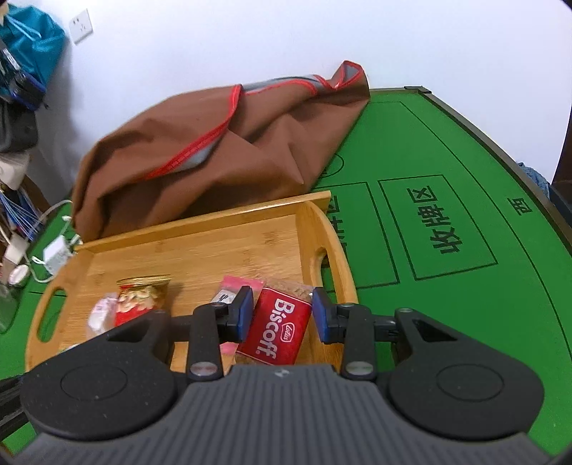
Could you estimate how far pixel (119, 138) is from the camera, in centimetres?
approx. 29.9 centimetres
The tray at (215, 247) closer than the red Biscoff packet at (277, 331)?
no
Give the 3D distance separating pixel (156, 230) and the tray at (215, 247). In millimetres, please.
approx. 86 millimetres
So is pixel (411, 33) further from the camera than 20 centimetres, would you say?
yes
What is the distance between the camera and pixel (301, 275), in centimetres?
approx. 23.6 centimetres
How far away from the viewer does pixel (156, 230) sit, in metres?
approx. 0.305 metres
